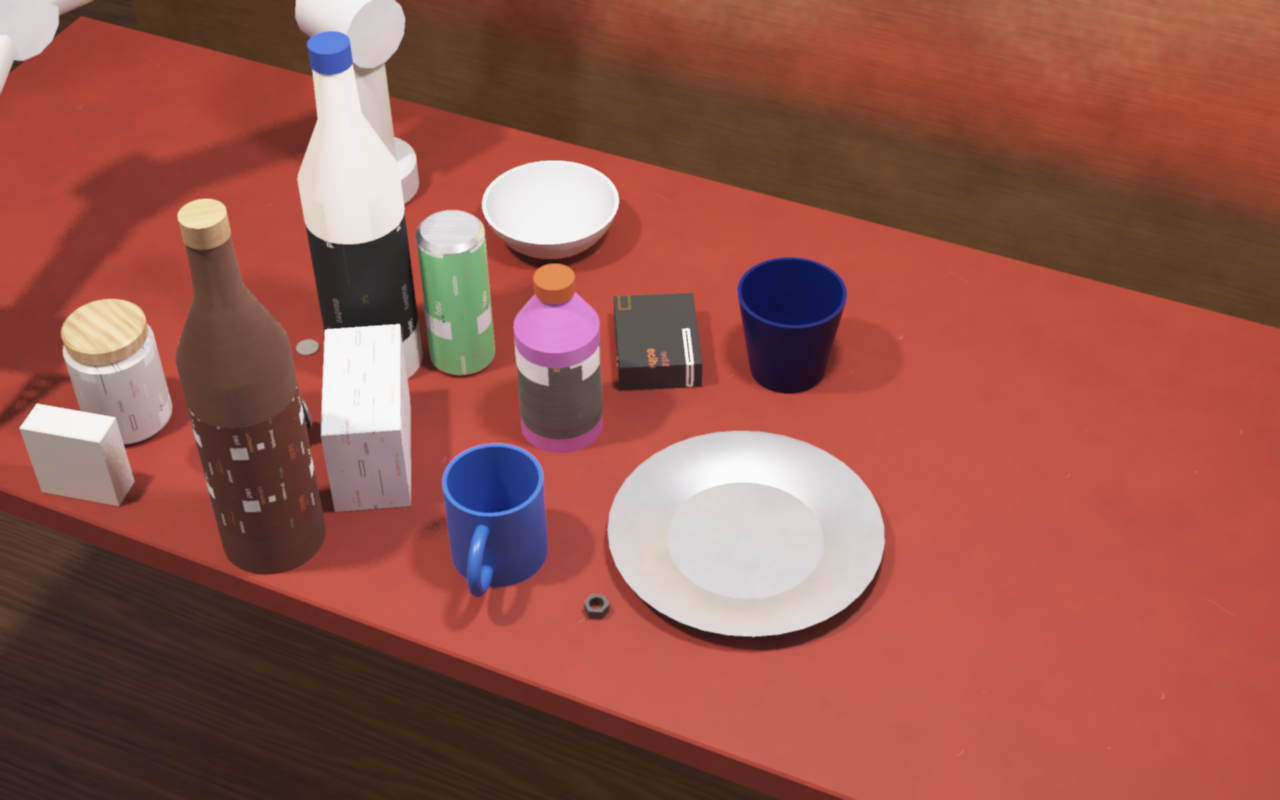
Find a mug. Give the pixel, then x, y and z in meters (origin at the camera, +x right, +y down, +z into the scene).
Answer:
[500,535], at (-0.098, 0.095, 1.252)

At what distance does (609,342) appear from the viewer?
1.480m

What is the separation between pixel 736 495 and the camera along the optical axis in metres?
1.348

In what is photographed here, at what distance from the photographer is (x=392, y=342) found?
1359 millimetres

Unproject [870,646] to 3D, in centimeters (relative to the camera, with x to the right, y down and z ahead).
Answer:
(16.1, 17.2, 124.8)

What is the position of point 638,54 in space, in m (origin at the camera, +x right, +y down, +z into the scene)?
(-0.001, -0.329, 1.700)

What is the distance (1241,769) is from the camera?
117.1cm

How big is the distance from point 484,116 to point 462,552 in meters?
0.688

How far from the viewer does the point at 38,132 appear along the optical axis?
1706mm

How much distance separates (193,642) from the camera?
2.317 m

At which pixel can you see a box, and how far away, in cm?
(657, 341), 144.1 cm

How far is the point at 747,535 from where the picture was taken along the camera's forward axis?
4.326 ft

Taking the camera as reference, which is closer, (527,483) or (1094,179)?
(527,483)

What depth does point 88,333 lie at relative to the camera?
4.405ft

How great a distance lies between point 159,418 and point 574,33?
22.76 inches

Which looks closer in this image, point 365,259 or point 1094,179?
point 365,259

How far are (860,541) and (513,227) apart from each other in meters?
0.466

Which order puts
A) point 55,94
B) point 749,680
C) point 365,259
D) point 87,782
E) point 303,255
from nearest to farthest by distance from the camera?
1. point 749,680
2. point 365,259
3. point 303,255
4. point 55,94
5. point 87,782

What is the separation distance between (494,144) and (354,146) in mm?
394
